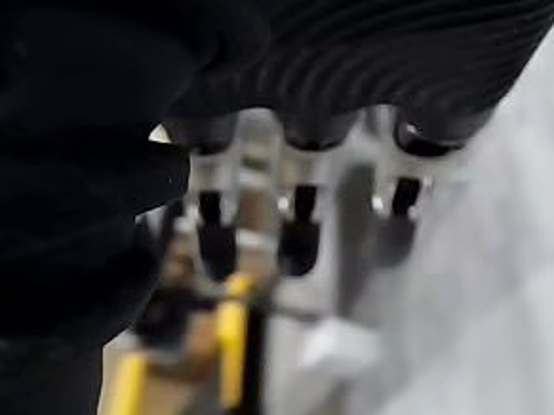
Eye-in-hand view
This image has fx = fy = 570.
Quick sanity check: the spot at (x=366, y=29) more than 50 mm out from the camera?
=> Yep
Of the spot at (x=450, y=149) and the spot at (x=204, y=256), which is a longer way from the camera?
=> The spot at (x=204, y=256)
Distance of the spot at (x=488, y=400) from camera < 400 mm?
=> Nope
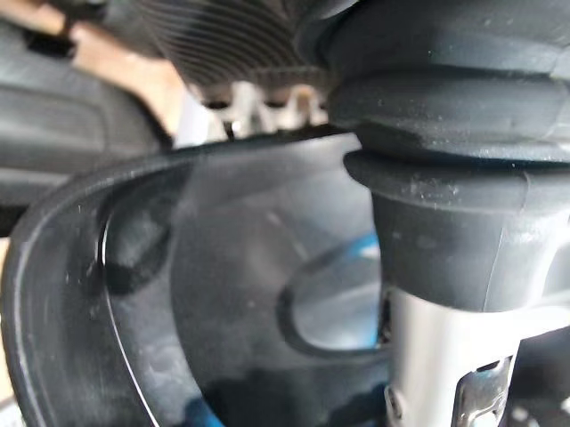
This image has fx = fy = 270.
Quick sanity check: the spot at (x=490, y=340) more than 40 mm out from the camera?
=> Yep
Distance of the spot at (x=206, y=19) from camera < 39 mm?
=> Nope
